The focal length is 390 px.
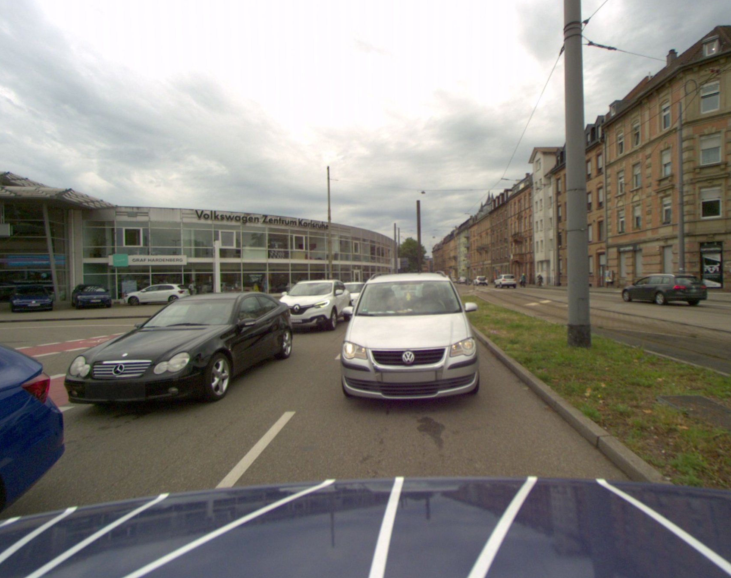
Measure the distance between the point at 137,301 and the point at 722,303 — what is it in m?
35.6

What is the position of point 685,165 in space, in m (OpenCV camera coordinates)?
(22.10, -8.51, 24.94)

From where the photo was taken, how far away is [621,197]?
3281 centimetres

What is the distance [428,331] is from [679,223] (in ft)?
99.4

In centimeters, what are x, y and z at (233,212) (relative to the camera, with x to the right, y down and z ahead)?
(-1065, -633, 3347)

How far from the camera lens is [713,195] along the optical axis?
2387cm

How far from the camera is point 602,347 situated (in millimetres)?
7762

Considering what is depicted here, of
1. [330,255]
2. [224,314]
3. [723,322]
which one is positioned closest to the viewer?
[224,314]

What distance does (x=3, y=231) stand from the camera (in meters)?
26.8

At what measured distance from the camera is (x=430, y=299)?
632cm

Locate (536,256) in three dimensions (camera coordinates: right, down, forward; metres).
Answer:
(24.18, -4.53, 52.88)

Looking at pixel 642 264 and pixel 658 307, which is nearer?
pixel 658 307

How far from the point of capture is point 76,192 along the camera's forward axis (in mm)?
25777

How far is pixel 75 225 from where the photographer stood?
30.4 metres

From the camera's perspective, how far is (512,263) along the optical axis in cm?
6677

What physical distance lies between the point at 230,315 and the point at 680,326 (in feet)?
40.7

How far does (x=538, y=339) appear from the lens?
29.3ft

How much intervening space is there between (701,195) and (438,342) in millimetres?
30071

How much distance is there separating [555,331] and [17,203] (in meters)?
33.2

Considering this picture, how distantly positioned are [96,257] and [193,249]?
251 inches

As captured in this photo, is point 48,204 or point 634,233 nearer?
point 48,204

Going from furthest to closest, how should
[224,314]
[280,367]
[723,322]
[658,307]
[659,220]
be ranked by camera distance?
[659,220]
[658,307]
[723,322]
[280,367]
[224,314]

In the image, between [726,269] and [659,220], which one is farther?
[659,220]
